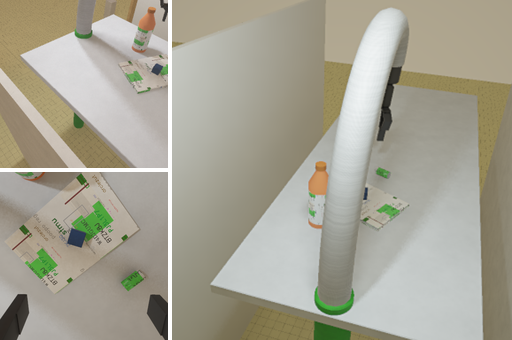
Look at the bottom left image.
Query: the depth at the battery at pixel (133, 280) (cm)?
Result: 35.7 cm.
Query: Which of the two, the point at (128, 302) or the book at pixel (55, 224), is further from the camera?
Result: The point at (128, 302).
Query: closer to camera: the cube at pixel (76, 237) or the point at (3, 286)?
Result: The cube at pixel (76, 237).
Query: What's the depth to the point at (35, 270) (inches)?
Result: 13.6 in.
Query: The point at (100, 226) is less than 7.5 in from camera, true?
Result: Nope.
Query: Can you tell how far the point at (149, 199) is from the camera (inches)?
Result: 13.3 in.
